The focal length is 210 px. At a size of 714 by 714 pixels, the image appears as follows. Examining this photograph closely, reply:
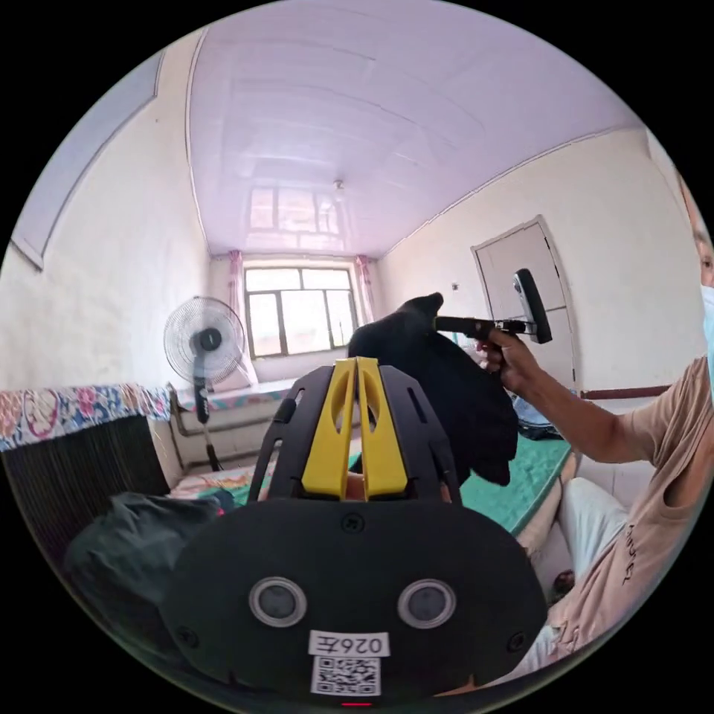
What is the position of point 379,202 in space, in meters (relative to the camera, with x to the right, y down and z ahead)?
(0.381, -2.954, 3.169)

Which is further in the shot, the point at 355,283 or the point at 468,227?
the point at 355,283

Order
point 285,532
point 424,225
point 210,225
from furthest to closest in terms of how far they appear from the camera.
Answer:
point 424,225
point 210,225
point 285,532

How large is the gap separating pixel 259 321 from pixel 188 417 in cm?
317.4

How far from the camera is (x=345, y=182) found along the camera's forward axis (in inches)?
101.66

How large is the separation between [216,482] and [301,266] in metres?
4.931

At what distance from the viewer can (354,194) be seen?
2.902 meters

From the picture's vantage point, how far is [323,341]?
16.207 ft

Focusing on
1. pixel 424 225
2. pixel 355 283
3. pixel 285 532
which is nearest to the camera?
pixel 285 532

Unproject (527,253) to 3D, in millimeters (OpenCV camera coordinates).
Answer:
(2599, -1689, 2328)

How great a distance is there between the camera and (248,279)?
163.13 inches

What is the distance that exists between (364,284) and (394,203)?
2.246 m

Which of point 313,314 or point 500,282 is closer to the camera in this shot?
point 500,282

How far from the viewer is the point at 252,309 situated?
13.713 ft

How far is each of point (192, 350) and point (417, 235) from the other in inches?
191.59

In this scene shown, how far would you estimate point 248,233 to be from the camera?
335.9 centimetres

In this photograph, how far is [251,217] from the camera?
9.679 ft

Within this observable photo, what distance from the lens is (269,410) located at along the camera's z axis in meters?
1.806

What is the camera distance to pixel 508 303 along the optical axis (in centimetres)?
280.6

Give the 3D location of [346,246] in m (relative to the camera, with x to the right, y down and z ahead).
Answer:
(-0.292, -2.861, 4.649)

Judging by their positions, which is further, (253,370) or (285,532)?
(253,370)

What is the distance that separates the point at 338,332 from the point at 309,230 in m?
2.489

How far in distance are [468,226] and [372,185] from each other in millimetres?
1903
